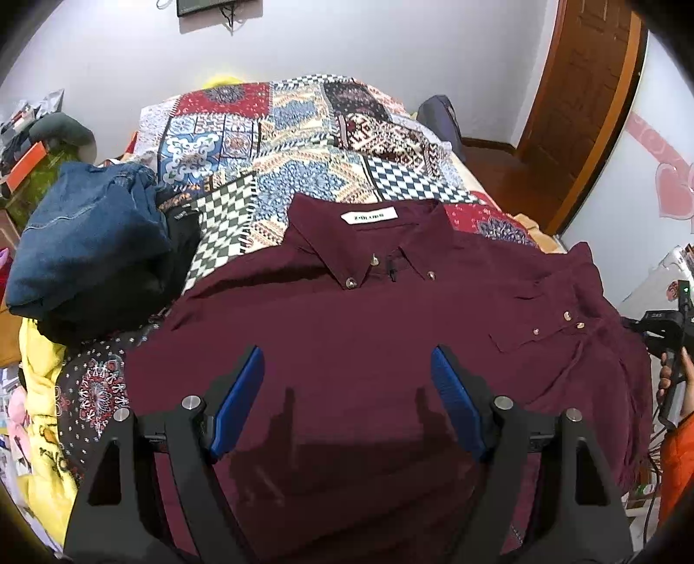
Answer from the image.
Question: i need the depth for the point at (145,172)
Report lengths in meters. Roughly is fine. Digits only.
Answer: 0.27

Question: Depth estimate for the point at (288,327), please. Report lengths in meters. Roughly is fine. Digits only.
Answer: 0.21

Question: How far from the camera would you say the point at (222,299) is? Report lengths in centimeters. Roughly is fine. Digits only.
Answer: 23

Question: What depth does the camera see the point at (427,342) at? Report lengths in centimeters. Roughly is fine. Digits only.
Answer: 21

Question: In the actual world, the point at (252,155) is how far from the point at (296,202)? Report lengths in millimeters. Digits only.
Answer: 348

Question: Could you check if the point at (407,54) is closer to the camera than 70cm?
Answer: no

